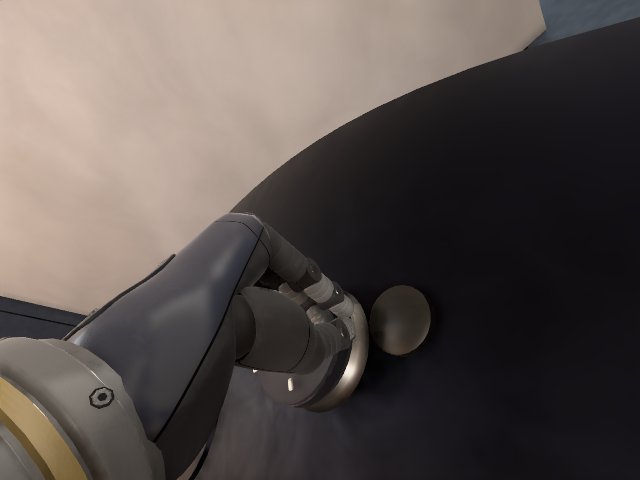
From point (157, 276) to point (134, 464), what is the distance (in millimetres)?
51

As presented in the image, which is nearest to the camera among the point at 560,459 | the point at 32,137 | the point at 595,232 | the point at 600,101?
the point at 560,459

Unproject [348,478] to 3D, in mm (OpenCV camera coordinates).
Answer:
(19, 159, 190)

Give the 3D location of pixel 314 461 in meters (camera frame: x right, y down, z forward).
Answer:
(-0.004, 0.166, 0.213)

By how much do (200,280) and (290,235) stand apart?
0.961 ft

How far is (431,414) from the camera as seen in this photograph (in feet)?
0.560

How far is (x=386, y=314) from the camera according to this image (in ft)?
0.692

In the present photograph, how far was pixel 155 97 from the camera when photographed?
1.083 m

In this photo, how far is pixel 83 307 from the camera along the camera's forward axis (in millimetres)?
1755

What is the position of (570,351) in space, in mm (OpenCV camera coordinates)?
(123, 55, 139)

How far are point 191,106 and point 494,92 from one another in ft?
3.849

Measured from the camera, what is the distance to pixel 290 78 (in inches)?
44.39

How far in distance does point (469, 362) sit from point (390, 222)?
131 millimetres

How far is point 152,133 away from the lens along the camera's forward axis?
116.6 cm

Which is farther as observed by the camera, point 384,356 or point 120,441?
point 384,356

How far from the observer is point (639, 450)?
113 mm

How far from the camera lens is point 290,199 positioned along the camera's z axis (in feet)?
1.398

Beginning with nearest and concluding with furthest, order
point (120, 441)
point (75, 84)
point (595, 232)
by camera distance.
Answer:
point (120, 441)
point (595, 232)
point (75, 84)

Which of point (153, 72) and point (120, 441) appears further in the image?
point (153, 72)

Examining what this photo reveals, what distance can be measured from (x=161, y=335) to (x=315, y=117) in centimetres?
130.7

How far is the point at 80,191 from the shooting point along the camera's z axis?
49.95 inches

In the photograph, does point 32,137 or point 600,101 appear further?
point 32,137

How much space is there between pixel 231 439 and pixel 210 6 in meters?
1.204
